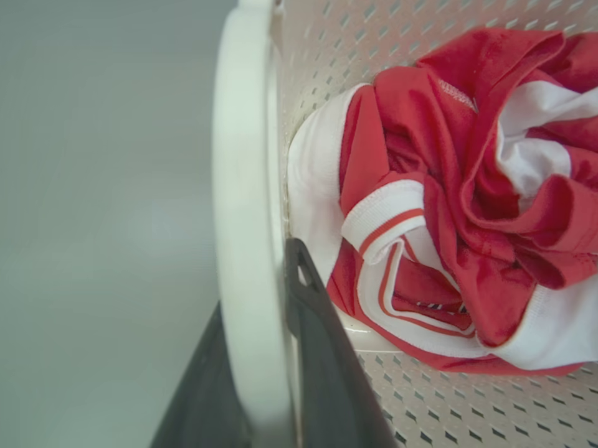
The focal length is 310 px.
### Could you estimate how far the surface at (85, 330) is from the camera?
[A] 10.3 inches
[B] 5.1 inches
A

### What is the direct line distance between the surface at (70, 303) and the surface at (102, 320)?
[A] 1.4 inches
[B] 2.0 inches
A

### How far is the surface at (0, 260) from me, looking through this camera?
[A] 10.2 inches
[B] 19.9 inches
A

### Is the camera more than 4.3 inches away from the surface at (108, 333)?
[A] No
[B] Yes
B

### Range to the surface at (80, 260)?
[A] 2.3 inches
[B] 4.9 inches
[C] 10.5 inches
C

